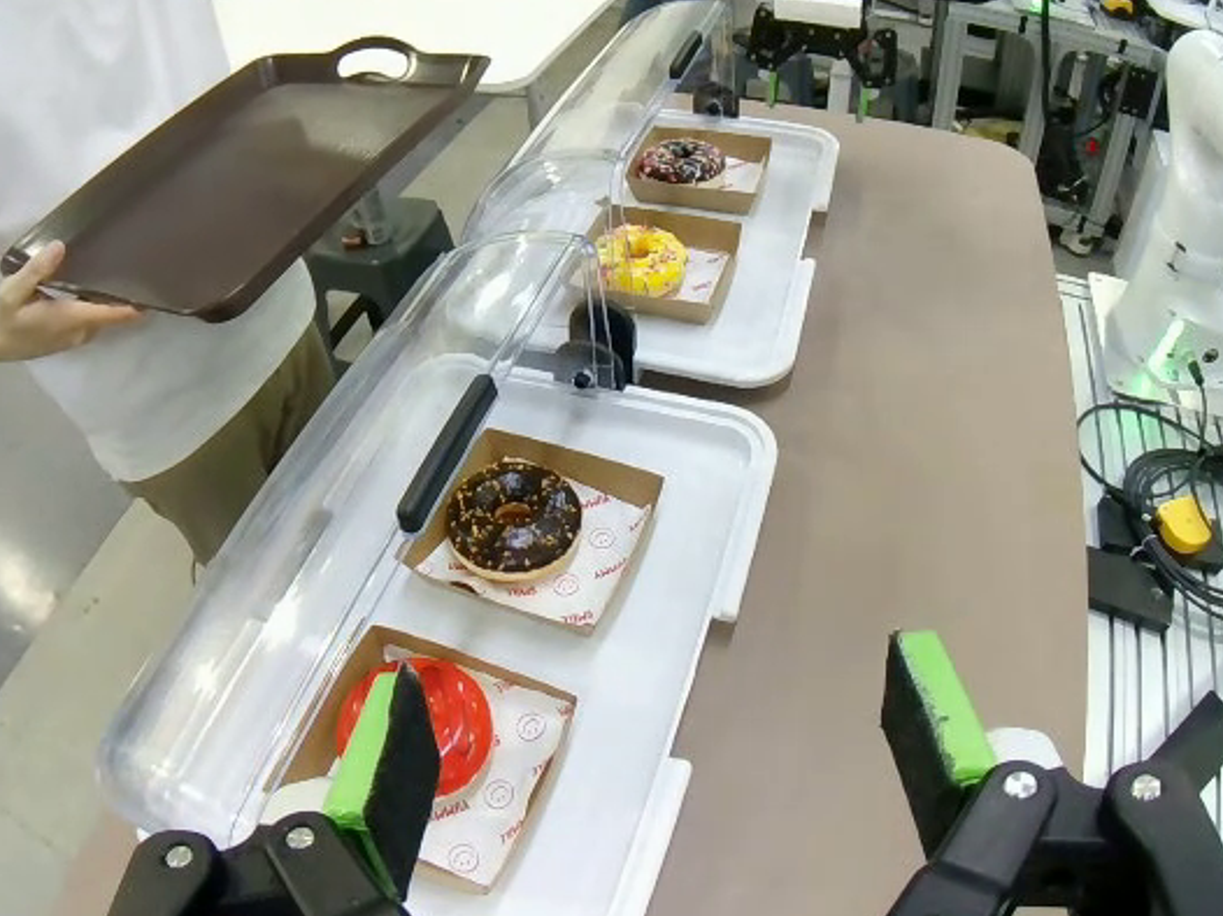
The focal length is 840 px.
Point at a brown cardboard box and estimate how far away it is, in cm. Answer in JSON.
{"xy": [617, 480], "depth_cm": 59.4}
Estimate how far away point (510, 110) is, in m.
3.00
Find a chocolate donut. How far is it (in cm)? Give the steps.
Location: (515, 517)
Edge pixels: (447, 520), (580, 520)
Apparent size = 580 - 447 = 133 px
Real size ≈ 8.9 cm
Distance from the camera = focal length · real size / apparent size = 840 · 8.9 / 133 = 56.2 cm
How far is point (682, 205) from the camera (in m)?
0.86
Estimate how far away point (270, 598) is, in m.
0.37
